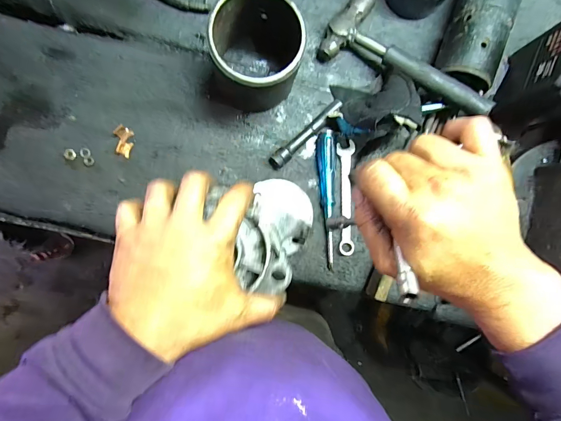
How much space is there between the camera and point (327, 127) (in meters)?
0.499

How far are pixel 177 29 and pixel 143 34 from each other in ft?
0.159

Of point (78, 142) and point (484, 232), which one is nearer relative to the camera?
point (484, 232)

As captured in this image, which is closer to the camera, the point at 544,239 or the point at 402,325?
the point at 544,239

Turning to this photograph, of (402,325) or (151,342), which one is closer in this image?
(151,342)

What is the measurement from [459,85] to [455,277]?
1.107 feet

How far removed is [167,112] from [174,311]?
0.344 m

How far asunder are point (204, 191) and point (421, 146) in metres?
0.166

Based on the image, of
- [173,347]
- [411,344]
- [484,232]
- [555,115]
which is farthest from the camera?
[411,344]

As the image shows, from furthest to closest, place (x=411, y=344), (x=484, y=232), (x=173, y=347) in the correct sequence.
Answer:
(x=411, y=344)
(x=173, y=347)
(x=484, y=232)

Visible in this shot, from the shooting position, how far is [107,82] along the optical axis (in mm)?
488

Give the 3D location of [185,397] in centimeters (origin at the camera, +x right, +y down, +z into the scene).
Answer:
(-6.1, 12.1, 22.4)

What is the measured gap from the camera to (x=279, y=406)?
0.761 ft

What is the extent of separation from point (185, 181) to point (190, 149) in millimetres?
242

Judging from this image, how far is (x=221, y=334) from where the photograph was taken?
0.876ft

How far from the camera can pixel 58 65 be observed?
476mm

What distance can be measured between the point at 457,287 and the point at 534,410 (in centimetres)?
9.9

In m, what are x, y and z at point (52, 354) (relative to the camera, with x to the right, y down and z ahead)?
(-0.149, 0.094, 0.227)

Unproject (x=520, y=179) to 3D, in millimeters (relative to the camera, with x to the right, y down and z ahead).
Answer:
(355, -46, 512)

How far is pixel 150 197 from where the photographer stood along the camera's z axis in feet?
0.906

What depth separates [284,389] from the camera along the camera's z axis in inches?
9.64

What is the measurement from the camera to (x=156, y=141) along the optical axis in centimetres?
49.8

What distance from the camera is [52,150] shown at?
48.2cm
